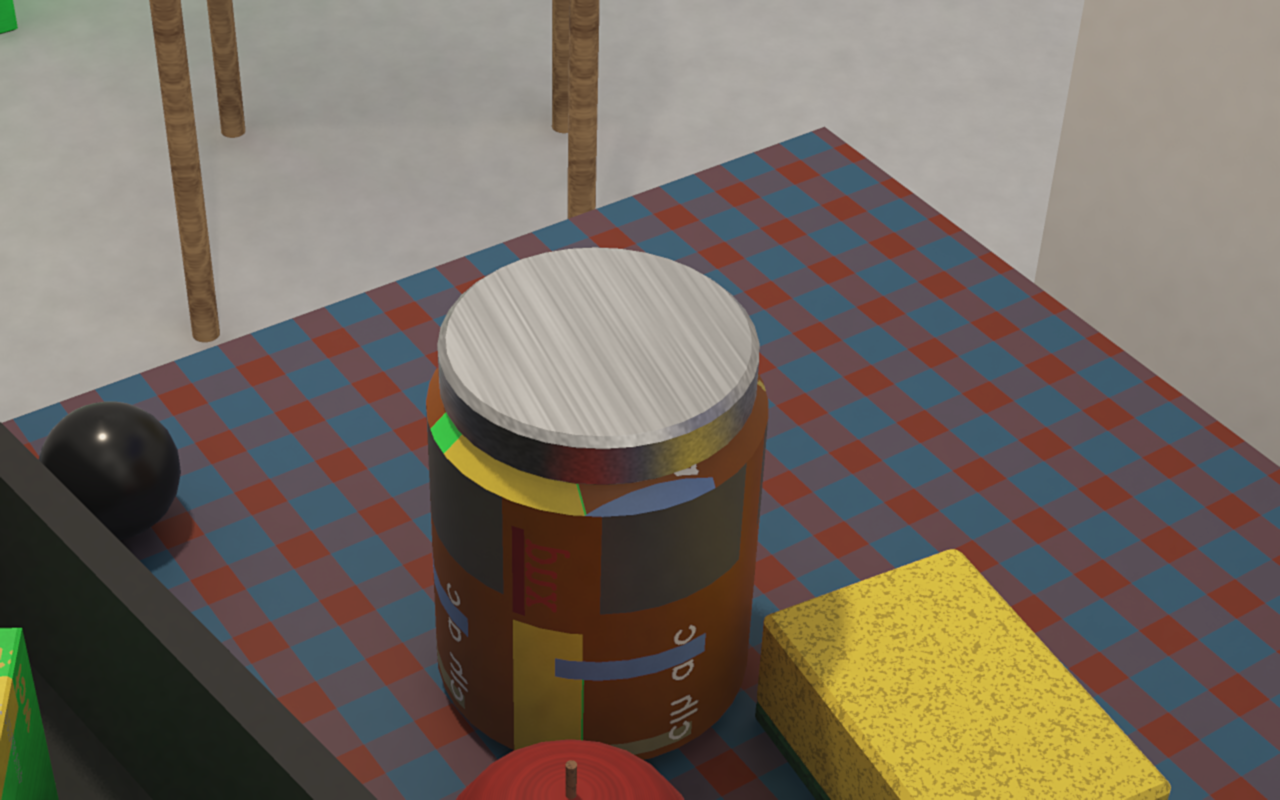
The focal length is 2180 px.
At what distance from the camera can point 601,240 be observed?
75.3 centimetres

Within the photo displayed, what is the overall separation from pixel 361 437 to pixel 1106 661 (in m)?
0.232

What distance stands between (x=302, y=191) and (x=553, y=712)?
1.926 m

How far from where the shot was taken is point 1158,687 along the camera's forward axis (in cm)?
59.8

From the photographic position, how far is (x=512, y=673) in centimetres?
54.8

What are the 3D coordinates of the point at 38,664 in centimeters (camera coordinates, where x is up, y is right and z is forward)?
(-7.1, -16.1, 58.3)

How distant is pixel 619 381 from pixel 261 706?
111 mm

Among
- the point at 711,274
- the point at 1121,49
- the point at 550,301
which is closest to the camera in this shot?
the point at 550,301

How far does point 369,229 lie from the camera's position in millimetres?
2368

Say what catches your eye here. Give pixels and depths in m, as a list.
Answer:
- jar (595, 499): 0.508 m

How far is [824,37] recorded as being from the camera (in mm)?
2713

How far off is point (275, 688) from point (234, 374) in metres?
0.137

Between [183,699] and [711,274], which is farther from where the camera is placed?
[711,274]

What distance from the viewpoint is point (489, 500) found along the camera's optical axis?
20.28 inches

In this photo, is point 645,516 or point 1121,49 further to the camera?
point 1121,49

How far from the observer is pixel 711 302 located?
1.769 ft

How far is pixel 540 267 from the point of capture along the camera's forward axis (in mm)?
548

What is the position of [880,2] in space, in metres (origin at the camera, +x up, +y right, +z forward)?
(0.507, 0.307, 2.785)
